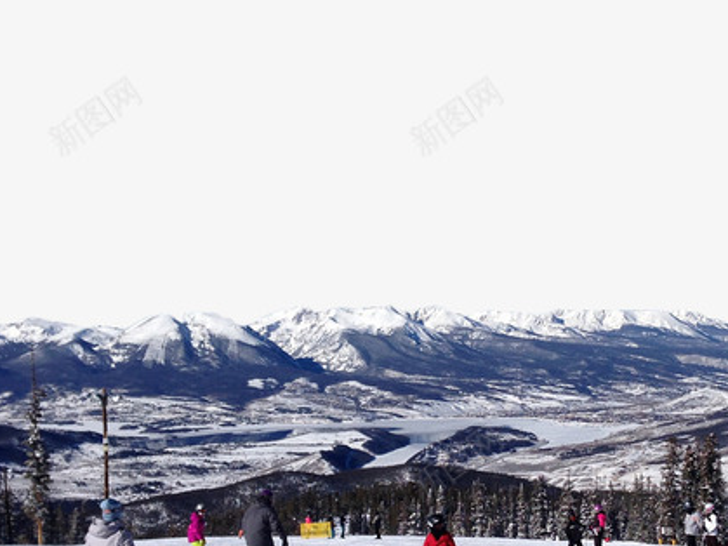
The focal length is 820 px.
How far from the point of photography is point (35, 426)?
68262 millimetres

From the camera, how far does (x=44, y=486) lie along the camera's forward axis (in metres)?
68.3

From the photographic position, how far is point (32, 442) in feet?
223

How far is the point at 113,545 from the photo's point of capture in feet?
33.0

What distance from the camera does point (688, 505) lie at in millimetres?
59842
